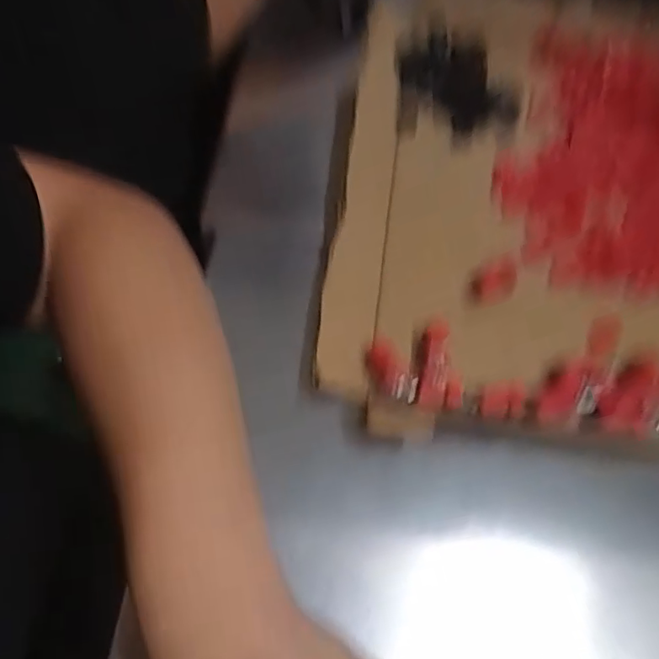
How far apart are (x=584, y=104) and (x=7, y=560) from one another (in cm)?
65.1

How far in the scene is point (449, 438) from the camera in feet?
0.977

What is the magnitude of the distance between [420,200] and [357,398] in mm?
141

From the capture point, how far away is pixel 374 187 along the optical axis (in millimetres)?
372

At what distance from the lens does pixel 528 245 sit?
0.365 meters

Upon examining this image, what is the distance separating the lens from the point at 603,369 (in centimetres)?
31.3

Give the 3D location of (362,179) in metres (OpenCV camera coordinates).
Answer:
(0.018, -0.095, 0.372)

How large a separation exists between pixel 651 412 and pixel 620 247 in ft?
0.383

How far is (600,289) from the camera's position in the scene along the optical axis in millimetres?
350

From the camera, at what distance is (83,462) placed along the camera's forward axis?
1.720 ft

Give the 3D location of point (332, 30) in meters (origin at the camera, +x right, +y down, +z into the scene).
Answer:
(-0.002, -0.226, 0.451)

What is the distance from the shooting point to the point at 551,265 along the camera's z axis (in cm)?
36.1

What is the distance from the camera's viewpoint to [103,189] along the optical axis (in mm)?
305

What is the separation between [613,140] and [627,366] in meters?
0.176

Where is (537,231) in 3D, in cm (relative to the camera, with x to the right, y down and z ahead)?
(12.9, -5.8, 37.0)

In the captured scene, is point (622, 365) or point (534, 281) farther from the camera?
point (534, 281)

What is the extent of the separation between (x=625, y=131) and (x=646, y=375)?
18.9 cm

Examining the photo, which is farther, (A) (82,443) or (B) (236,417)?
(A) (82,443)

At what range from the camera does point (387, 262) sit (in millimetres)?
339

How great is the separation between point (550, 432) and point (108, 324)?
0.247 meters

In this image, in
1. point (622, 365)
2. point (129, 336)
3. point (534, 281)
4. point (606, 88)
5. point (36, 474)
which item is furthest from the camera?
point (36, 474)

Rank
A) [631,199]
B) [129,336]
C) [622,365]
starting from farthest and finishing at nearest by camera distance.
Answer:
[631,199], [622,365], [129,336]

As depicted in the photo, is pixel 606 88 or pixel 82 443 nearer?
pixel 606 88
